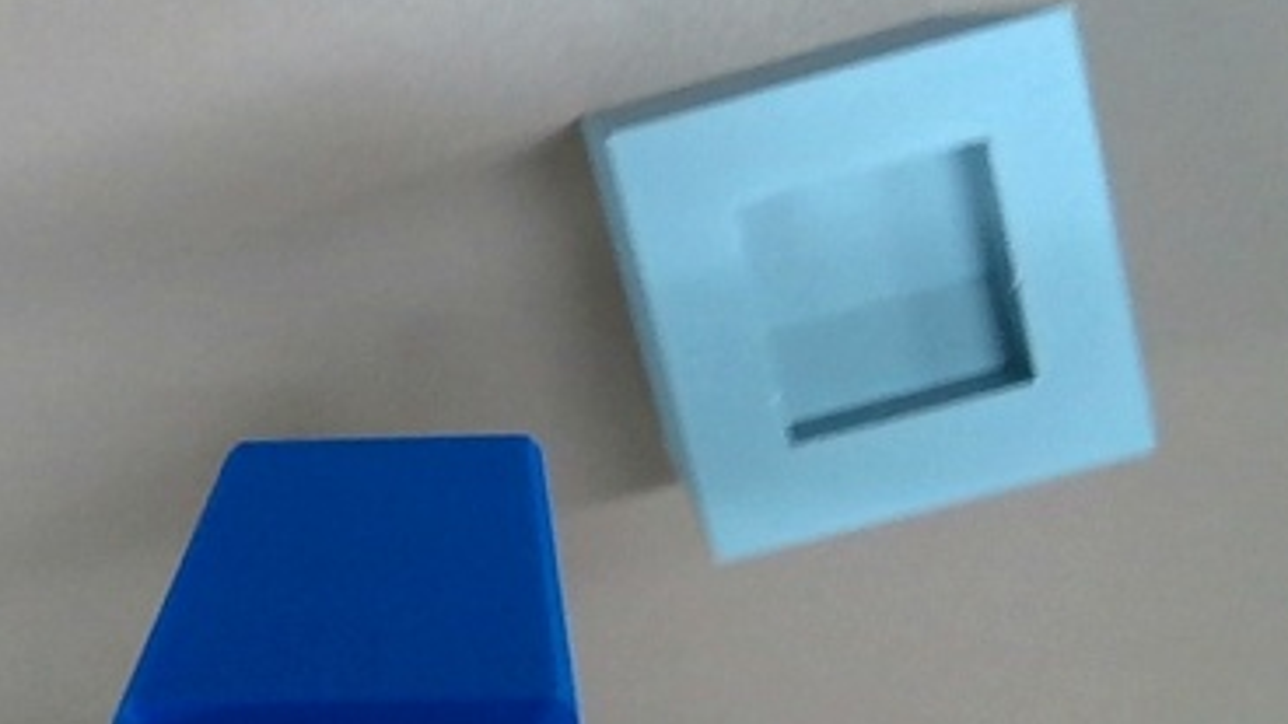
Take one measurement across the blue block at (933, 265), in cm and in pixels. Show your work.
Real size ≈ 9.3 cm
Edge pixels: (643, 341), (1110, 219)
Size in the image = √((1110 - 643)² + (341 - 219)²) = 483 px
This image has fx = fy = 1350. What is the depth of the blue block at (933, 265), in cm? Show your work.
Distance from the camera = focal length · real size / size in the image = 1350 · 9.3 / 483 = 26.0 cm
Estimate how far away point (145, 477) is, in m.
0.356
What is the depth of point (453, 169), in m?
0.338
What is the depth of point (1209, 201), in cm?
33.5
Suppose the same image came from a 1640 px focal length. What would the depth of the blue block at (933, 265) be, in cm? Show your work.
Distance from the camera = focal length · real size / size in the image = 1640 · 9.3 / 483 = 31.6 cm
